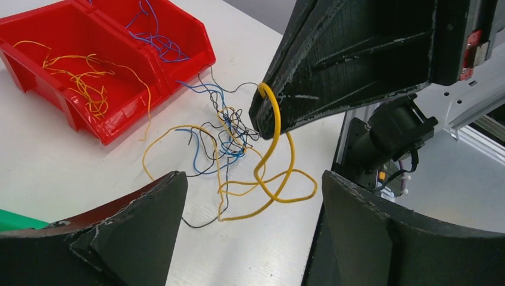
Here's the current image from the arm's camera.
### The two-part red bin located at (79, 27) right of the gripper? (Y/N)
N

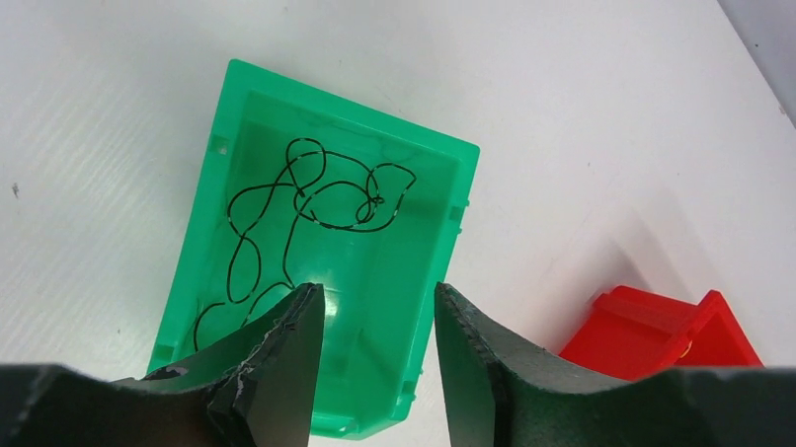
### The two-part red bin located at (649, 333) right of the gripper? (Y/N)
Y

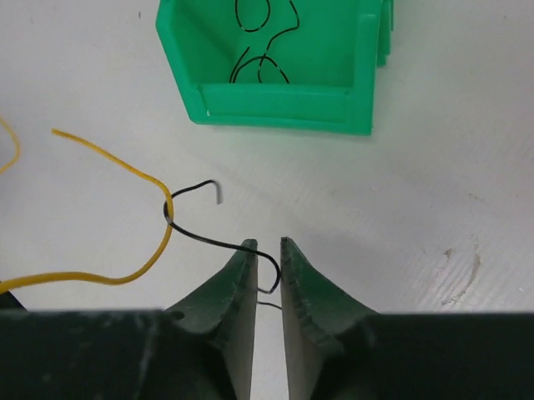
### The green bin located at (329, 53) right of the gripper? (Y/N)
Y

